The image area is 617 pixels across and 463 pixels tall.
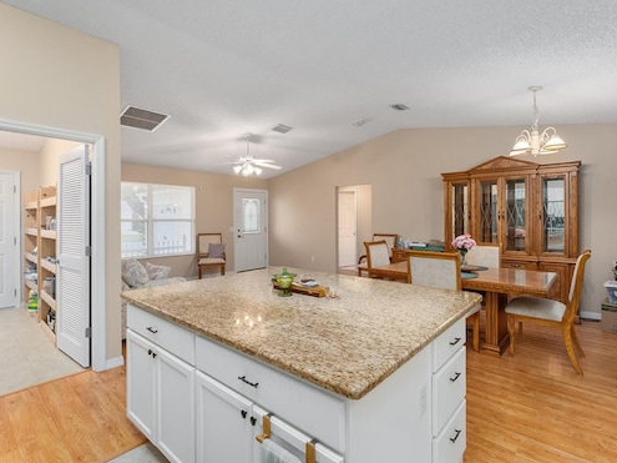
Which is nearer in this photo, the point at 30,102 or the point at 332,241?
the point at 30,102

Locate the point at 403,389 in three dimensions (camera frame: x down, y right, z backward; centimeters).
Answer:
(56, 33, -125)

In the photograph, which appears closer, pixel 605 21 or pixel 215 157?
pixel 605 21

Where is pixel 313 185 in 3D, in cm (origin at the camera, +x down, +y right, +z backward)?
(-101, 11, -759)

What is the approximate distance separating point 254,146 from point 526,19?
467 cm

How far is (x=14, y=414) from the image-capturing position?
7.91 feet

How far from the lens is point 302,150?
670cm

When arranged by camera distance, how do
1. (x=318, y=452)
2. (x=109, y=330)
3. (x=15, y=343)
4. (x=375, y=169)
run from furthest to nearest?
(x=375, y=169) → (x=15, y=343) → (x=109, y=330) → (x=318, y=452)

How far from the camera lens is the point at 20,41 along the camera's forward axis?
2.54 m

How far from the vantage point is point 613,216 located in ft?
13.5

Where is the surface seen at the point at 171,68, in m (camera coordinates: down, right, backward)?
(-1.53, -1.28, -3.26)

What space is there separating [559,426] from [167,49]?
3966 millimetres

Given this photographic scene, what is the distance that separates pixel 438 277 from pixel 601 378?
1.44m

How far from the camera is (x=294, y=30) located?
258 centimetres

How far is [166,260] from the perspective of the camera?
280 inches

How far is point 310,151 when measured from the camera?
6840 mm

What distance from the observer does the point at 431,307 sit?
1.72 metres

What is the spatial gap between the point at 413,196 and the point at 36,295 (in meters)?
5.63

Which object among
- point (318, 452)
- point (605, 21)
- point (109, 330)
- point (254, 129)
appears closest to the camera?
point (318, 452)

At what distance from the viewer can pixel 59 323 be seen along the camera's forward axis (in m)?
3.47

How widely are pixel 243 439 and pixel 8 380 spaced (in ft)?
8.88

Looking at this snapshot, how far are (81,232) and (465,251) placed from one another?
3.58 m

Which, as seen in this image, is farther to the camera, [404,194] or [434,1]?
[404,194]
